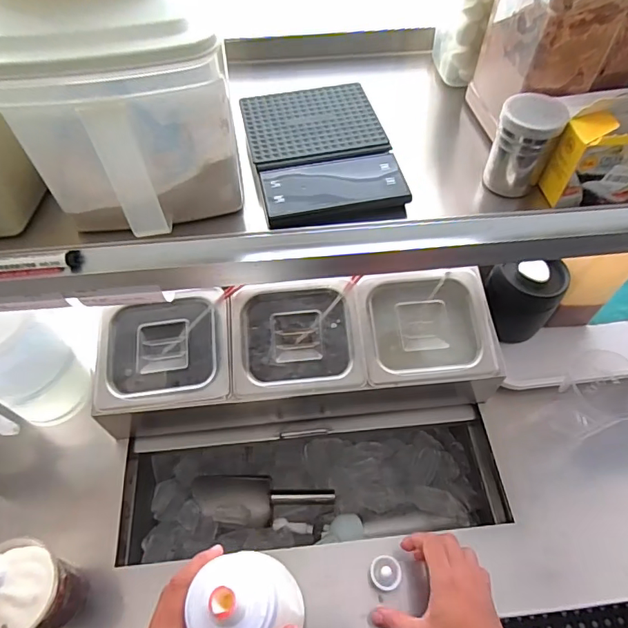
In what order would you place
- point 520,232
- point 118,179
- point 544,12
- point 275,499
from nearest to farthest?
point 118,179, point 544,12, point 520,232, point 275,499

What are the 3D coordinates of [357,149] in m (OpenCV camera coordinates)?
(0.041, -0.156, 0.449)

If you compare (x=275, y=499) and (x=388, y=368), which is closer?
(x=388, y=368)

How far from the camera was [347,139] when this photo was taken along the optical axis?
0.454 m

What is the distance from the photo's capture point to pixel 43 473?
82.4cm

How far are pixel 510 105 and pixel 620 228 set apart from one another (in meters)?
0.168

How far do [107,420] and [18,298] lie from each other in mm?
267

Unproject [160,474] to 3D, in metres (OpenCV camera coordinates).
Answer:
(-0.264, 0.276, 0.817)

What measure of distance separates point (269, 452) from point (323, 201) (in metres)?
0.578

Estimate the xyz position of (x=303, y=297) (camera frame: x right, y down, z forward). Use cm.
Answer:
(-1.4, -2.4, 66.8)

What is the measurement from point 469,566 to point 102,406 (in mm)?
478

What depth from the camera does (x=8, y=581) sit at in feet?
1.542

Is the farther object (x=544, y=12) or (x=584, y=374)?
(x=584, y=374)

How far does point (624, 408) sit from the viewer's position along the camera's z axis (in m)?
0.650

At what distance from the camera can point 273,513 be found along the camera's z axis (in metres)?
0.820

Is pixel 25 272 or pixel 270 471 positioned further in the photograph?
pixel 270 471

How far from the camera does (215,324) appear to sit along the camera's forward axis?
642 millimetres

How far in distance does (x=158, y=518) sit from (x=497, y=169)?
730 mm

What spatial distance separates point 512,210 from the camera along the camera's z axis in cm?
46.6

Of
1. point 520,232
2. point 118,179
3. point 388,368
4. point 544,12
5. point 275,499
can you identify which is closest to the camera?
point 118,179

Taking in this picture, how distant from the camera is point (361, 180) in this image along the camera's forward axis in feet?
1.412

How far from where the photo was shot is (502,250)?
0.665 meters

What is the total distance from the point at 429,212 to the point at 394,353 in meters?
0.207
